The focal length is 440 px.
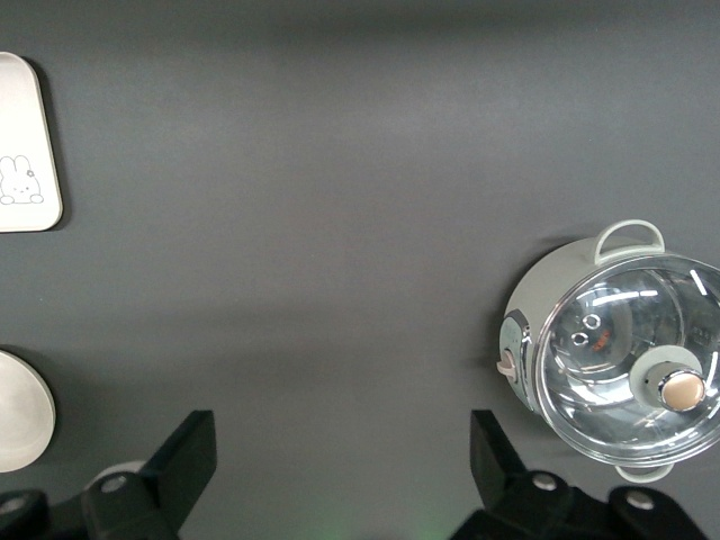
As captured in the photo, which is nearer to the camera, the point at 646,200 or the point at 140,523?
the point at 140,523

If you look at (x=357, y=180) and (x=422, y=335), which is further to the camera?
(x=422, y=335)

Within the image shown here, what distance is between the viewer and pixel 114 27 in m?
0.529

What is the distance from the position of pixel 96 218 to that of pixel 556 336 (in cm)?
60.5

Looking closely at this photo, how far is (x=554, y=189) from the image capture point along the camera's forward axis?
549mm

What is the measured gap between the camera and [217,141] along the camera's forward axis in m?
0.552

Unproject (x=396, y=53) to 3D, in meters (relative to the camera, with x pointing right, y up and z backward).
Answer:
(0.041, 0.263, -0.522)

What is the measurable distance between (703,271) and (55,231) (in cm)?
79.4

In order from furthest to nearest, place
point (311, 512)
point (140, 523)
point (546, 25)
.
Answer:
point (311, 512) → point (546, 25) → point (140, 523)

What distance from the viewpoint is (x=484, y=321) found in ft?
1.933

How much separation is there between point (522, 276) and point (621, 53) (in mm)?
289

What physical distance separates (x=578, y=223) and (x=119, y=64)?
0.613 metres

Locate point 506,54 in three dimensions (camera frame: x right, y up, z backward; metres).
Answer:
(0.172, 0.260, -0.518)

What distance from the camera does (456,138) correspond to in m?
0.540

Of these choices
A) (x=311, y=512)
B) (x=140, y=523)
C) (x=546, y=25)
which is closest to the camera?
(x=140, y=523)

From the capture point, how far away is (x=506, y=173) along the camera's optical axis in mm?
547

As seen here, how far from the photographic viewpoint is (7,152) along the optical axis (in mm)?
564

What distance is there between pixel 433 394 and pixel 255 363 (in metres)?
0.255

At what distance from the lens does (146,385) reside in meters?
0.629

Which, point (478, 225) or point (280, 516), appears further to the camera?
point (280, 516)

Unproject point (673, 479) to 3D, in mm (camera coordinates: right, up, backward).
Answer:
(455, -305, -632)

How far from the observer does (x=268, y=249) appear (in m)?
0.579

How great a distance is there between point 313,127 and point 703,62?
47.1 cm
